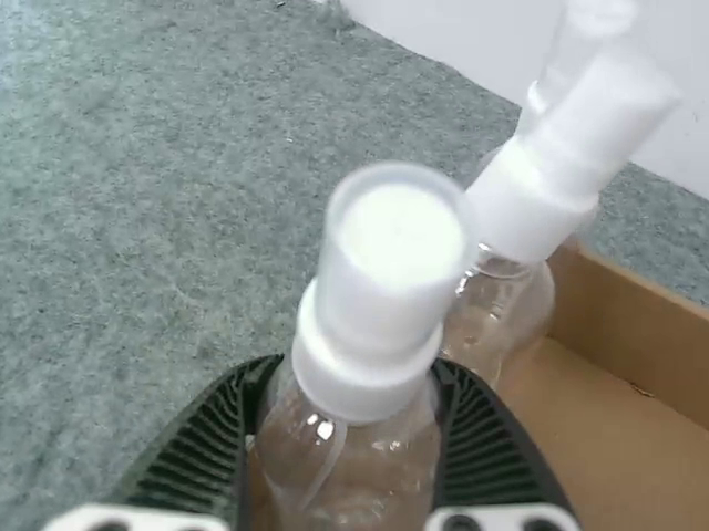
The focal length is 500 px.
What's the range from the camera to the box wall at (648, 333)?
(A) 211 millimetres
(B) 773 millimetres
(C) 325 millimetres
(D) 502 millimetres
A
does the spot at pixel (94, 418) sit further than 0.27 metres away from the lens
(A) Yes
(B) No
B
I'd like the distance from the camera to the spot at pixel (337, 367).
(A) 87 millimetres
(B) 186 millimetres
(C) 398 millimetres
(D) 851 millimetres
A
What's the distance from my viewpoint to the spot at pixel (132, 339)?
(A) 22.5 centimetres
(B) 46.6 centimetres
A
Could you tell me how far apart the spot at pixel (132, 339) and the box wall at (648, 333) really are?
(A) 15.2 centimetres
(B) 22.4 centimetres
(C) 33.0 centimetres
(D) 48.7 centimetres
B
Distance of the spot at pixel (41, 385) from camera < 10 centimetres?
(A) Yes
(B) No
B
